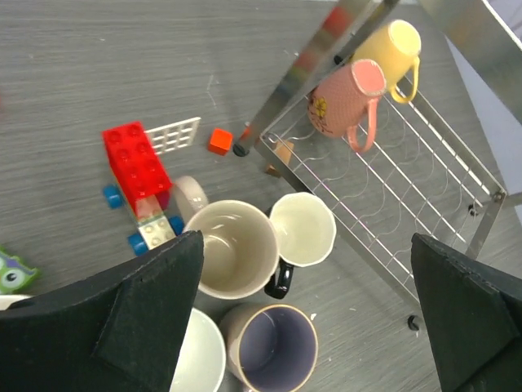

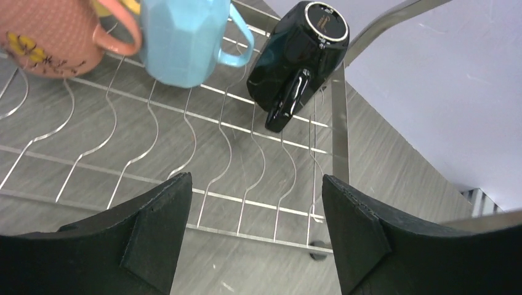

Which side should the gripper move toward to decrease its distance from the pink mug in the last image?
left

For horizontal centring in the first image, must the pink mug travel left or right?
left

